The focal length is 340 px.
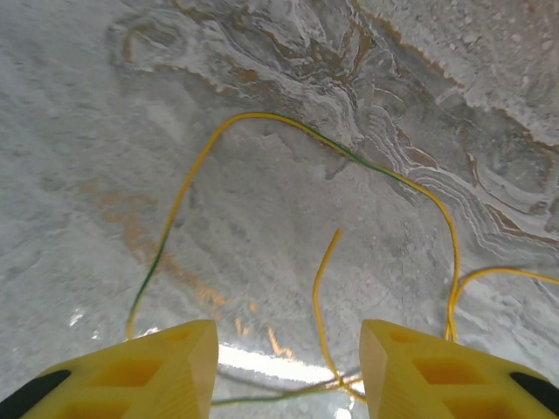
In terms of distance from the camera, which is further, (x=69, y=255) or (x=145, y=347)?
(x=69, y=255)

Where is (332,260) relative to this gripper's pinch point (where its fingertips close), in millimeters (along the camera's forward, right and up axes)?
(53, 19, 14)

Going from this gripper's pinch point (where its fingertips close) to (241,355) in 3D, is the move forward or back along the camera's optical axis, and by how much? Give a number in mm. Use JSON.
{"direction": "forward", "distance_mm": 51}

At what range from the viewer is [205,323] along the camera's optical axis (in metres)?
0.085

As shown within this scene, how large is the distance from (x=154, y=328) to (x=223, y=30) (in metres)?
0.120

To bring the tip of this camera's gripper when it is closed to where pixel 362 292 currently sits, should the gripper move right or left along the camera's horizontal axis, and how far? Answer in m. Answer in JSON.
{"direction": "right", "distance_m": 0.033}

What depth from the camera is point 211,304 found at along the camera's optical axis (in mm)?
140

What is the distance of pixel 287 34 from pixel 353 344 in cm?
13.3

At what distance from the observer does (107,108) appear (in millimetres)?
127

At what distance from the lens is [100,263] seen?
0.132 metres

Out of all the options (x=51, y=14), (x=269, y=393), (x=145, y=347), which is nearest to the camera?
(x=145, y=347)

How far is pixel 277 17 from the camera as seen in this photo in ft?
0.437

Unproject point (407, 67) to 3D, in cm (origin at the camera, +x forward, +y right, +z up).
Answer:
(14.3, 5.2, 6.0)

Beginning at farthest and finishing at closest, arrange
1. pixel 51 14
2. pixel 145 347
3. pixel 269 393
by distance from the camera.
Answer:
pixel 269 393, pixel 51 14, pixel 145 347

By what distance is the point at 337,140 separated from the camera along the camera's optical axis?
0.142 meters

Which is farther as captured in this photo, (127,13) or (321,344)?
(321,344)

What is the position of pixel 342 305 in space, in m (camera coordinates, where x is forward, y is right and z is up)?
(0.149, 0.026, -0.041)

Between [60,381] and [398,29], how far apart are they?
15.9 cm

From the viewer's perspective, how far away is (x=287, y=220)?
141 mm

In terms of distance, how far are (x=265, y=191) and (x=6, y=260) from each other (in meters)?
0.101

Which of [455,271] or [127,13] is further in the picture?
[455,271]

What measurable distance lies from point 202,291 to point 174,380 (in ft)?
0.256

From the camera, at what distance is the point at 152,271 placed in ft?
0.443

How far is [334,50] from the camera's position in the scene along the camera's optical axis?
13.8cm

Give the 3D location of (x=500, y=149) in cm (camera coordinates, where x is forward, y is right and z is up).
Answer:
(15.3, 9.8, 2.7)

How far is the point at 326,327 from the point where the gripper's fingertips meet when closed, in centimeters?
6.0

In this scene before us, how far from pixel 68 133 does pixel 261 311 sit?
101 mm
